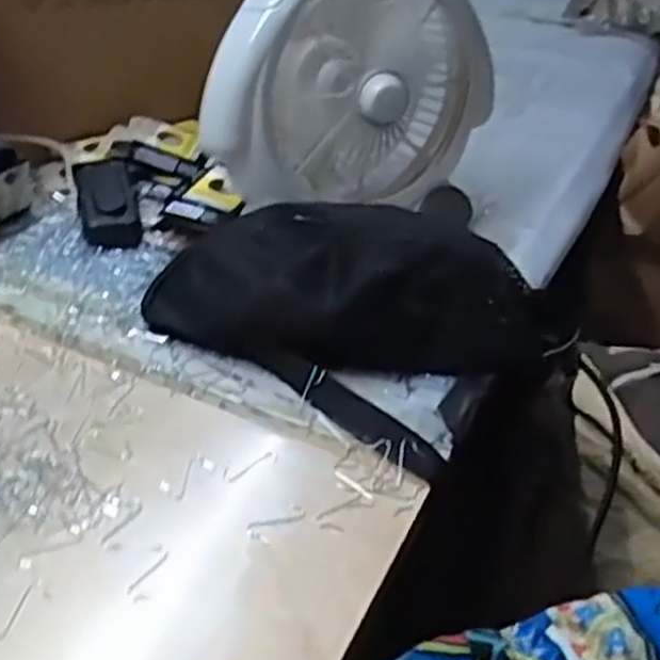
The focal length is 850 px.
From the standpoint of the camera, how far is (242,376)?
0.549 meters

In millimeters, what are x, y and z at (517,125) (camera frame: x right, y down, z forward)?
(214, -235, 987)

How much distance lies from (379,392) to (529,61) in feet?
2.556

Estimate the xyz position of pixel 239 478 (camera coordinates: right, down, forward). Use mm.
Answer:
(-53, 86, 488)

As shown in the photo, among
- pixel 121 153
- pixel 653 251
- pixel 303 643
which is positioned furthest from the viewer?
pixel 653 251

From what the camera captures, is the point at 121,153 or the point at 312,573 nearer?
the point at 312,573

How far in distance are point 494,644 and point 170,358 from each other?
305mm

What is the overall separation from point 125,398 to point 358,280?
0.165m

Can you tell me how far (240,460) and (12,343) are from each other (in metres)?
0.195

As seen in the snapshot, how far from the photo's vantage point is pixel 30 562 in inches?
16.98

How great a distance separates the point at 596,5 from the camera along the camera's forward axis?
1256mm

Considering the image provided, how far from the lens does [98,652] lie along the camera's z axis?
396 mm

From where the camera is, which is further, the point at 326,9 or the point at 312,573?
the point at 326,9

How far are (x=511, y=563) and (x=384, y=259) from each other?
1.008ft

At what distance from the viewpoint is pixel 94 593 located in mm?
421

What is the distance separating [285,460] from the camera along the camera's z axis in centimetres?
50.5

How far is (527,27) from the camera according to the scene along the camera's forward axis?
1259mm

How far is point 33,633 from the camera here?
1.314 feet

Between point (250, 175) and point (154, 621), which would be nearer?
point (154, 621)

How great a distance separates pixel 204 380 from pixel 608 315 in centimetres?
60.4

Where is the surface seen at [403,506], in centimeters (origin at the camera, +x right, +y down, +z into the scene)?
(4.1, 10.0, 48.3)

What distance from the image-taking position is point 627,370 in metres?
0.844

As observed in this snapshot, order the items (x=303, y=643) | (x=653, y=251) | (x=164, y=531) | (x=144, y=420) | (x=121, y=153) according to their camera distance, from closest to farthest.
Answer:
(x=303, y=643) < (x=164, y=531) < (x=144, y=420) < (x=121, y=153) < (x=653, y=251)
